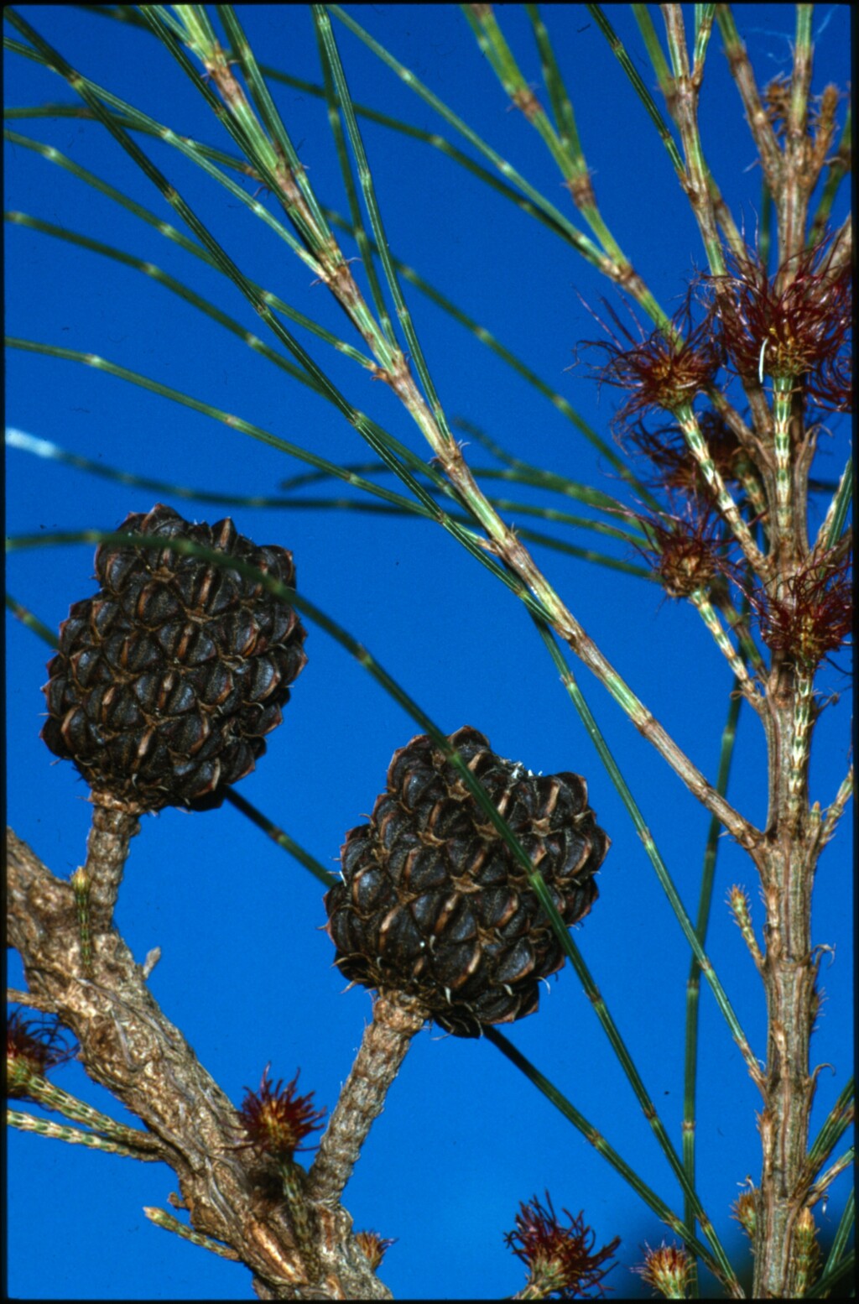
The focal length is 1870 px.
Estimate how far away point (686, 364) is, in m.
0.16
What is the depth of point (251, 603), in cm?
15.5
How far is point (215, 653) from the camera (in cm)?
15.2
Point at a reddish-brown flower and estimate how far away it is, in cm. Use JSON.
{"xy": [785, 315], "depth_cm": 15.1}
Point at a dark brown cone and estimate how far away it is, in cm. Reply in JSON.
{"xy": [172, 668], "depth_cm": 15.2}
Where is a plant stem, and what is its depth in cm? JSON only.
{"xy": [785, 1009], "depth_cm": 14.9}
